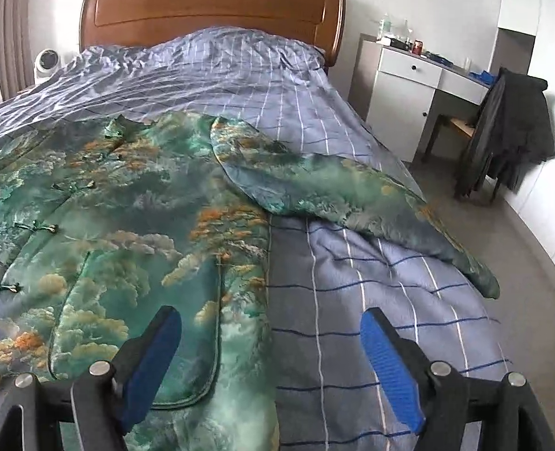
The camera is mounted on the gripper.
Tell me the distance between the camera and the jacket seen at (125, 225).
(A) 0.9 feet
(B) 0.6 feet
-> A
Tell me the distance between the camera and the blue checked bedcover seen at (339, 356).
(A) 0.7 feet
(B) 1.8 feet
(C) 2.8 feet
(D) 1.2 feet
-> A
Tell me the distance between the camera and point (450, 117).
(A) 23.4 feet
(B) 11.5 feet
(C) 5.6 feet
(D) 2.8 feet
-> C
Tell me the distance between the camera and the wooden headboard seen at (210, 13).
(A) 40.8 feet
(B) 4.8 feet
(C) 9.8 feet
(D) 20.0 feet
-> B
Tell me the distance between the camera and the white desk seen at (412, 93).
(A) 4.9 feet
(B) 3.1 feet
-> A
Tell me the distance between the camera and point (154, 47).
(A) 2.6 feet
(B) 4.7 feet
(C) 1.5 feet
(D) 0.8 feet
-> B
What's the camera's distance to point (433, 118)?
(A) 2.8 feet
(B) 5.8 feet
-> B
